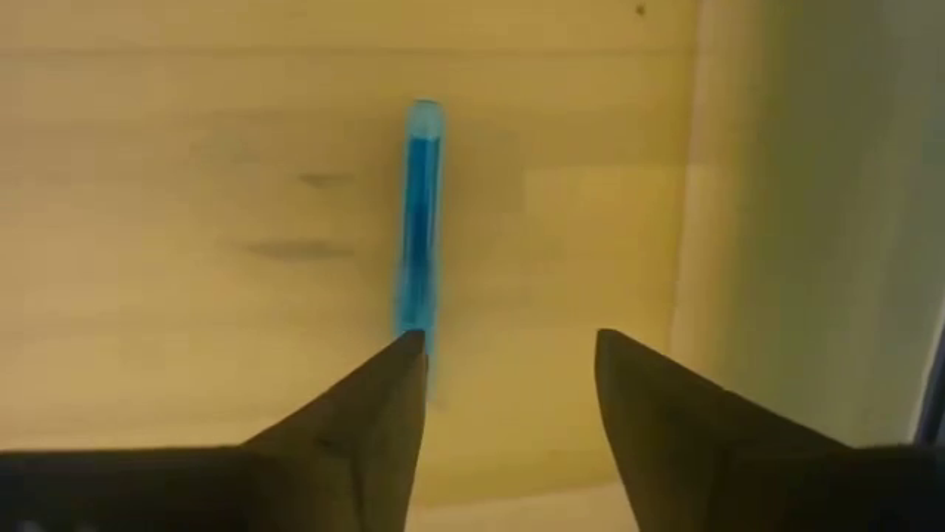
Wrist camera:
the blue marker at pixel x=415, y=312 side relative to gripper (left/right) ... Left.
estimated depth of the blue marker at pixel x=415, y=312 ... 14.1 centimetres.
